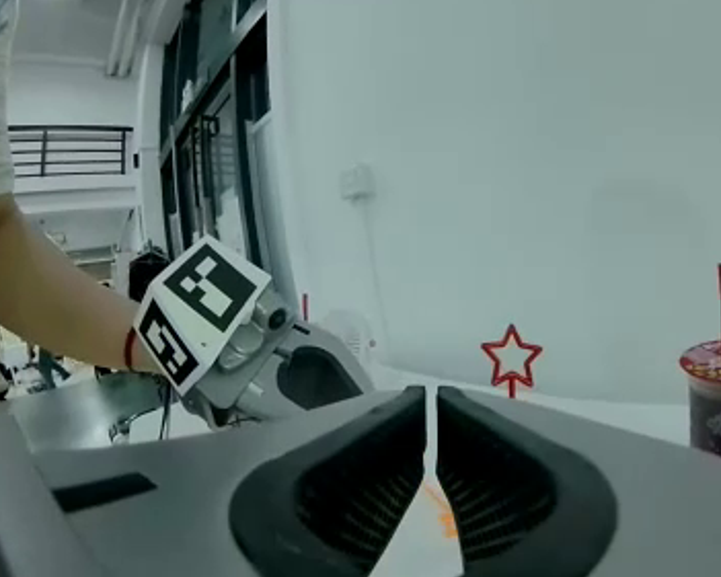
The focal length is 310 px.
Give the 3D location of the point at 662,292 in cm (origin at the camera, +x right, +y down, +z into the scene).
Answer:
(48.6, 2.8, 36.7)

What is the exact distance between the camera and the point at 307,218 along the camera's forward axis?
3.328ft

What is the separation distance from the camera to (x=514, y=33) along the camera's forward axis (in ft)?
1.39

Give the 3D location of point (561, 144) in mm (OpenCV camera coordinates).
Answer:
(347, -247, 430)

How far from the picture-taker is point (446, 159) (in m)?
0.61

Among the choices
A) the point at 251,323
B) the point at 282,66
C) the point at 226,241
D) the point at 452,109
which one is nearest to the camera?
the point at 251,323

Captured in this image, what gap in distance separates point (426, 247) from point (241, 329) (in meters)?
0.54

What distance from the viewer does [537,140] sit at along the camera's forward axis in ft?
1.51

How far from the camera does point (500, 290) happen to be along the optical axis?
58.8cm

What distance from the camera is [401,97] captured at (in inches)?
25.64

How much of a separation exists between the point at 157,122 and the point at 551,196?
4958 millimetres

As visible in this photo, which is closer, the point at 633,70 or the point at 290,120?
the point at 633,70

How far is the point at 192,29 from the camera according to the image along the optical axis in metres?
2.95

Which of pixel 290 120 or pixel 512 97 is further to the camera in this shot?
pixel 290 120

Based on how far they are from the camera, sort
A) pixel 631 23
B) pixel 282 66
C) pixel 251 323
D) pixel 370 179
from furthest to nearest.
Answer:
pixel 282 66 > pixel 370 179 > pixel 631 23 > pixel 251 323

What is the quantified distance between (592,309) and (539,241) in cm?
16.0

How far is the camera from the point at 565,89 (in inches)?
15.50

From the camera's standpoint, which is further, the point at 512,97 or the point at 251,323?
the point at 512,97

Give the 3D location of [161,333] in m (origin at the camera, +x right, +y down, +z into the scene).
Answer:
(-0.132, 0.033, 0.200)

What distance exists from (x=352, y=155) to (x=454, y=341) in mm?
560

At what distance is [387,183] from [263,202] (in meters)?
1.41

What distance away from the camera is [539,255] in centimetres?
51.2

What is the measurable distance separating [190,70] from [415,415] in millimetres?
4352
